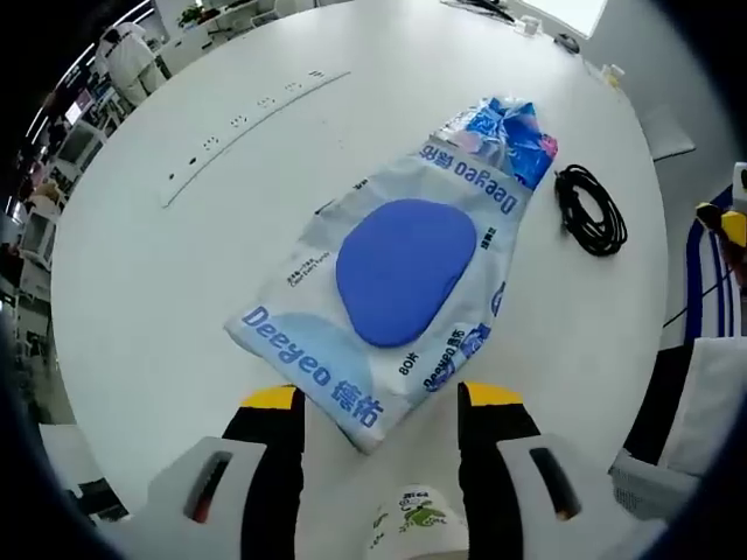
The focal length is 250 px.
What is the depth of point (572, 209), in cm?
17.4
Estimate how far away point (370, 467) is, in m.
0.130
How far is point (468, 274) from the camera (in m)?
0.161
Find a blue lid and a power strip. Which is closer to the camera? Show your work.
Blue lid: pixel (403, 259), depth ≈ 15.6 cm
Power strip: pixel (292, 92), depth ≈ 22.9 cm
Comparison: 15.6 < 22.9
Closer: blue lid
